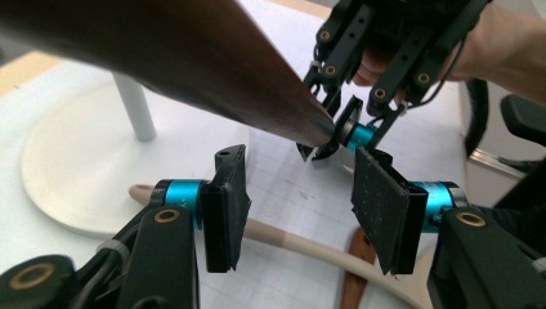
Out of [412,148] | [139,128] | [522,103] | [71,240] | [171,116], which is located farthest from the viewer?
[522,103]

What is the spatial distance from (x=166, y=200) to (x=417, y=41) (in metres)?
0.145

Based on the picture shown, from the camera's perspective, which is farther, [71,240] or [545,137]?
[545,137]

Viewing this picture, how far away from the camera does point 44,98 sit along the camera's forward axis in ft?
1.008

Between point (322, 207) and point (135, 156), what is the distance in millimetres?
184

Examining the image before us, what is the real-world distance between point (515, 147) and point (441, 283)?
1623mm

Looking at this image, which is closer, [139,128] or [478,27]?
[478,27]

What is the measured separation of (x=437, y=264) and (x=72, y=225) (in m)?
0.246

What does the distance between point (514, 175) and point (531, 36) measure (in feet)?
4.308

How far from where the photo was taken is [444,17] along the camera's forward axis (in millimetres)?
143

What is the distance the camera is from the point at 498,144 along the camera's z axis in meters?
1.281

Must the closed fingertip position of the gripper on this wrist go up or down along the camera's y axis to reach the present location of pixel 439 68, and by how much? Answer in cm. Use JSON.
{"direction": "up", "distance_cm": 5.1}

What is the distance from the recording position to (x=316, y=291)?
8.66 inches

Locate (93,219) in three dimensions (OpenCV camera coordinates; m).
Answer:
(-0.143, 0.052, 0.220)

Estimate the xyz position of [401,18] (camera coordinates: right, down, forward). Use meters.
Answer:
(0.073, -0.078, 0.159)

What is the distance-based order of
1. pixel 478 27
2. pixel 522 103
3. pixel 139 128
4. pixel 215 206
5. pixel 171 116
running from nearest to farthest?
pixel 215 206
pixel 478 27
pixel 139 128
pixel 171 116
pixel 522 103

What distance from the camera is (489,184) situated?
114.8 cm

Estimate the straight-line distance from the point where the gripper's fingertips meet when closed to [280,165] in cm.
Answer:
18.0

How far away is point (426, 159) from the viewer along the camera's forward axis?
32.9 cm

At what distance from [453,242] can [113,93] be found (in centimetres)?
34.0

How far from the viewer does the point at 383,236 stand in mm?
83

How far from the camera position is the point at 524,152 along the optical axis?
1.262m

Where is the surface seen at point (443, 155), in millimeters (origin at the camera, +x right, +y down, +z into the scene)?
(207, 1, 338)

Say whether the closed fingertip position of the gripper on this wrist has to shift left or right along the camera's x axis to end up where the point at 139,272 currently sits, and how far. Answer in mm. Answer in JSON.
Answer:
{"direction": "left", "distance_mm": 34}

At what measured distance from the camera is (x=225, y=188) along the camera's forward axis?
2.97 inches

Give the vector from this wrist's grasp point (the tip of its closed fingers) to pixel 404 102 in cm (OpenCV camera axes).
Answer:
(6.0, -3.5, 3.4)

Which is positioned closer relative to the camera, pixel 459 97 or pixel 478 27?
pixel 478 27
